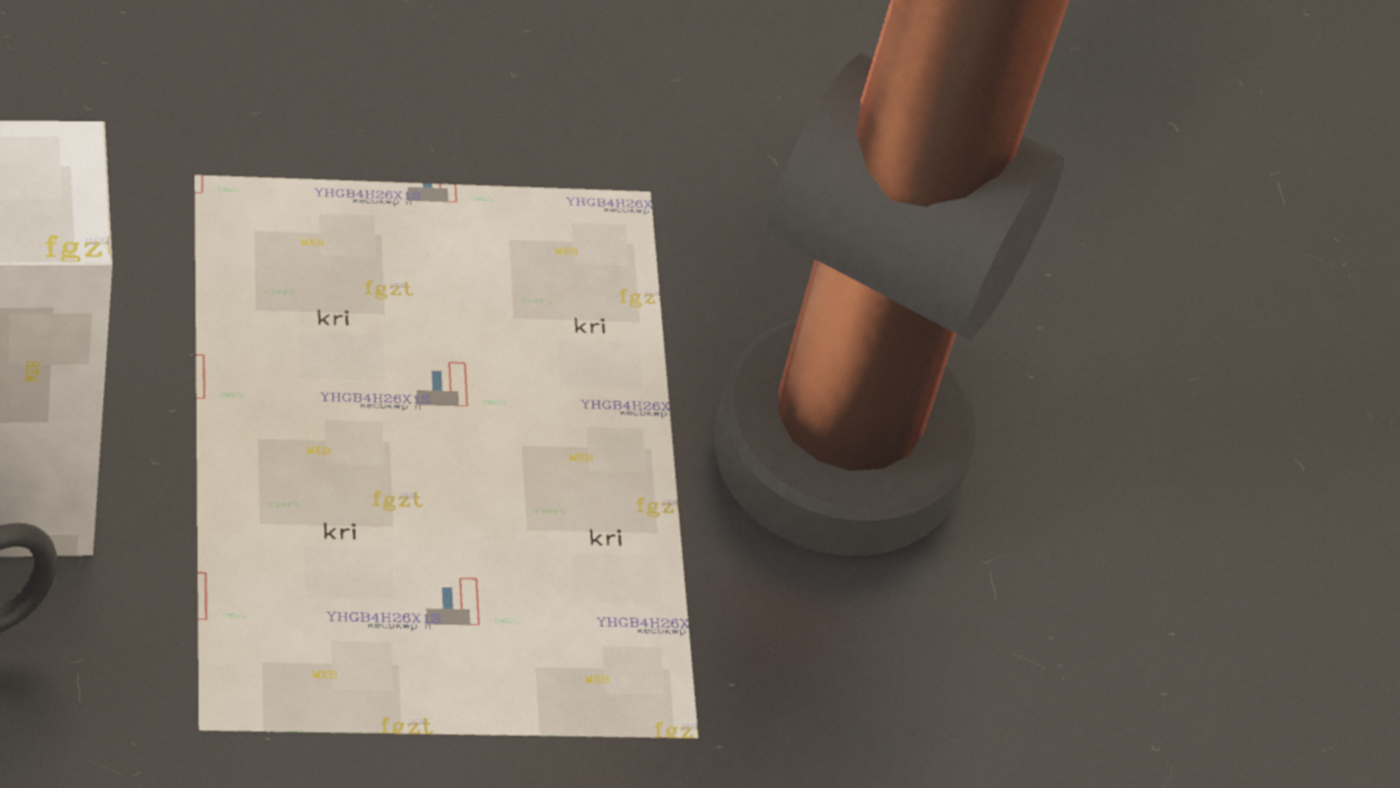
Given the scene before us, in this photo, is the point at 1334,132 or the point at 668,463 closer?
the point at 668,463

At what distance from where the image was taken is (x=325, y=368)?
6.259 ft

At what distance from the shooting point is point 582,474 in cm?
189.4

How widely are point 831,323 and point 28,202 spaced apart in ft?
1.13

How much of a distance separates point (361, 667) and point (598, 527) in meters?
0.13

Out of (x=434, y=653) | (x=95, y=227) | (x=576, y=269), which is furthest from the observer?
(x=576, y=269)

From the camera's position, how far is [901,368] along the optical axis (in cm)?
181.7

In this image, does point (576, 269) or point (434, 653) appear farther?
point (576, 269)

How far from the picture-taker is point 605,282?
6.432 ft

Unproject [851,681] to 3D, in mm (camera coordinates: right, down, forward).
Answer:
(65, 124, 1851)

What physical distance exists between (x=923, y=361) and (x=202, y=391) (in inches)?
12.65

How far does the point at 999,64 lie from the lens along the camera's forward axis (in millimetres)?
1671

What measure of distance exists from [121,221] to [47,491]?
0.632 ft

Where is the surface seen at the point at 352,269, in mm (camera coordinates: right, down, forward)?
(-157, -56, 1943)

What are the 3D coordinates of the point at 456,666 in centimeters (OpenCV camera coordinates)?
(-10.3, 11.6, 182.5)

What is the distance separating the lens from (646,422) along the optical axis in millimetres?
1917

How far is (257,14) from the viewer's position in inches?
79.74

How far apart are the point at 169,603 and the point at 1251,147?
587 mm

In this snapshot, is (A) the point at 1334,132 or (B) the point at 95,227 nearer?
(B) the point at 95,227

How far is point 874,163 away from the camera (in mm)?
1731

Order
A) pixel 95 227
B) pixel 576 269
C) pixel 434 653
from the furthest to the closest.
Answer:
pixel 576 269 > pixel 434 653 > pixel 95 227

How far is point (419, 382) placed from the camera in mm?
1911

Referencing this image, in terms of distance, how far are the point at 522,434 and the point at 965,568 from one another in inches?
8.04
